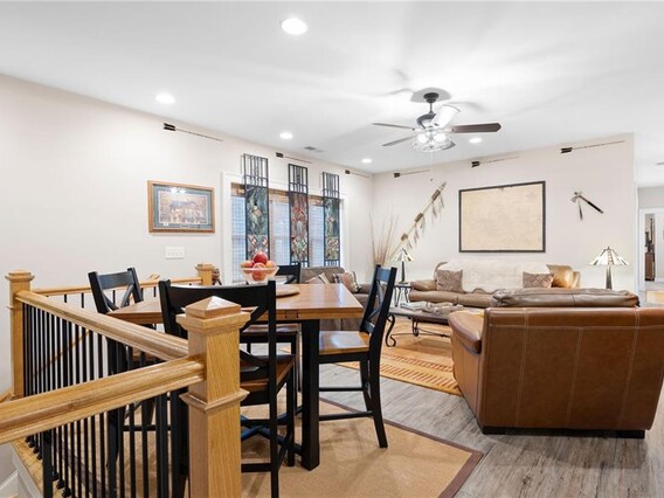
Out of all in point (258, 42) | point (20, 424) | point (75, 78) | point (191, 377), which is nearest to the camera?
point (20, 424)

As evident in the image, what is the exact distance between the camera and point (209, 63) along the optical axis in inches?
117

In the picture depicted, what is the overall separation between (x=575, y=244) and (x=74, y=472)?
18.9 ft

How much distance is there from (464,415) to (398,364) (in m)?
1.15

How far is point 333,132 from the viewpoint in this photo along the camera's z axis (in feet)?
15.5

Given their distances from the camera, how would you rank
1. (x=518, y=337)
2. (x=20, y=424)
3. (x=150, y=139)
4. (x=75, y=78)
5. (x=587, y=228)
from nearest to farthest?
1. (x=20, y=424)
2. (x=518, y=337)
3. (x=75, y=78)
4. (x=150, y=139)
5. (x=587, y=228)

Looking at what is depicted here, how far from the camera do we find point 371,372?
2.10 m

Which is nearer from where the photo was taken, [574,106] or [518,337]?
[518,337]

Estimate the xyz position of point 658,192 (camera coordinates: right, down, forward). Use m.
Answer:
(7.95, -1.38, 8.71)

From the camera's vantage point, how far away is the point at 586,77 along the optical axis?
313cm

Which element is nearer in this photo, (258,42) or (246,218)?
(258,42)

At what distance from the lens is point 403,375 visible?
10.9ft

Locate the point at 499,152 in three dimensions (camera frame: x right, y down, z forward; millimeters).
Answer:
(2604, -1494, 5658)

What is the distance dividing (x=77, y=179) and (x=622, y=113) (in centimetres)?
563

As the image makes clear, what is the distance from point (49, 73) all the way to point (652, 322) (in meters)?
4.57

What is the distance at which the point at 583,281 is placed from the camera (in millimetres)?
5044

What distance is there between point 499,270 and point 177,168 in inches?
180

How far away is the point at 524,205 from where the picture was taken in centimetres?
552

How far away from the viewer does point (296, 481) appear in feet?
6.25

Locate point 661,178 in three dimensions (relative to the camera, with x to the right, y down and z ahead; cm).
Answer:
(705, -151, 767)

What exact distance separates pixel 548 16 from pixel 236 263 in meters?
4.09

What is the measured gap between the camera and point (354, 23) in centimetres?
242

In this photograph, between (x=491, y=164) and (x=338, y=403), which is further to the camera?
(x=491, y=164)
